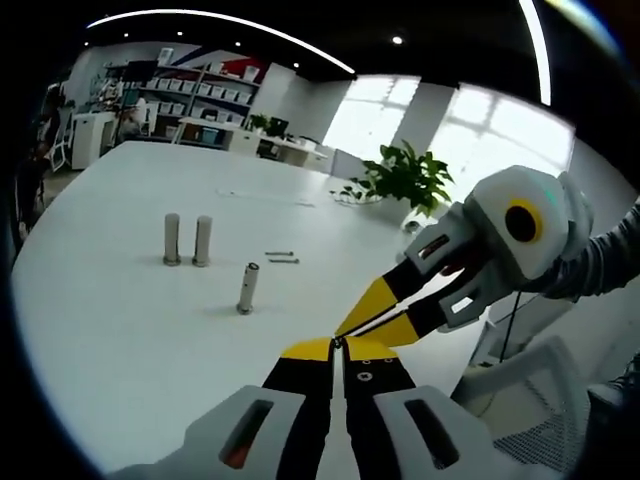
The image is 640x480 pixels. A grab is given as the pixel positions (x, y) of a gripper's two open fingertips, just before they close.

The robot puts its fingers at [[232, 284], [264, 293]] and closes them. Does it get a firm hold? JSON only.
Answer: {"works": true}

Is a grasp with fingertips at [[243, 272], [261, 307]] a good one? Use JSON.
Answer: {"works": true}

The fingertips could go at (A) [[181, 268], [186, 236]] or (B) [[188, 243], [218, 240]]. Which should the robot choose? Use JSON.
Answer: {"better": "B", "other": "slips"}

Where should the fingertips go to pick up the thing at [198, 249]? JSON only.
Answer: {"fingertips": [[193, 246], [212, 235]]}

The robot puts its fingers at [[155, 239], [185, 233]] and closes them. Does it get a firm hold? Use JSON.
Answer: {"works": true}

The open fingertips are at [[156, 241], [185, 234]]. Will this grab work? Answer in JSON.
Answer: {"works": true}

